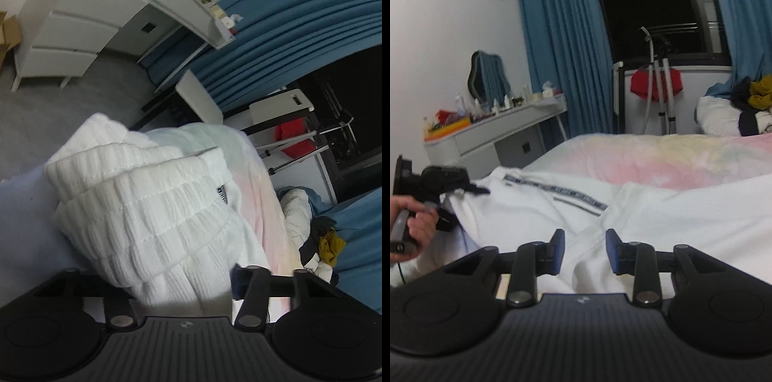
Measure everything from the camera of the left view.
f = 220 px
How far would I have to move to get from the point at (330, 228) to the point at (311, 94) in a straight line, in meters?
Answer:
1.093 meters or so.
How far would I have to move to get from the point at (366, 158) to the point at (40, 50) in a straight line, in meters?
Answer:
2.306 meters or so.
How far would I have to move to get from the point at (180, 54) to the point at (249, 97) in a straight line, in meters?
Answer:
0.715 meters or so.
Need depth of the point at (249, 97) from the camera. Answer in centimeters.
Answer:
About 156.5 centimeters.
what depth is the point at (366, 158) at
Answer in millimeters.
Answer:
Maybe 1426 millimeters.
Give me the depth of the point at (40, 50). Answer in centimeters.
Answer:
I'd estimate 62.6 centimeters.
